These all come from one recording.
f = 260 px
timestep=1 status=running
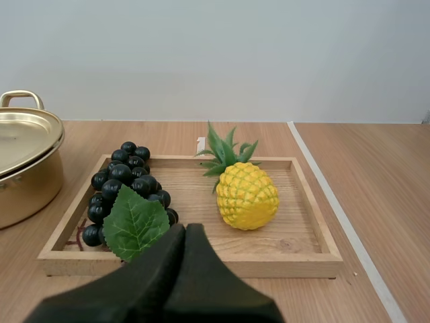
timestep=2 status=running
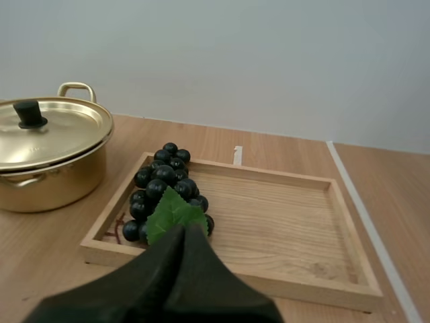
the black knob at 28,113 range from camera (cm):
27.6
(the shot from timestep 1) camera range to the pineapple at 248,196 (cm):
23.4
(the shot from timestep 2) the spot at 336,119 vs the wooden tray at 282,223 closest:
wooden tray at 282,223
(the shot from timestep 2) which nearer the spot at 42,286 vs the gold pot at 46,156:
spot at 42,286
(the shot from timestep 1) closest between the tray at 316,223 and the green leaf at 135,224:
green leaf
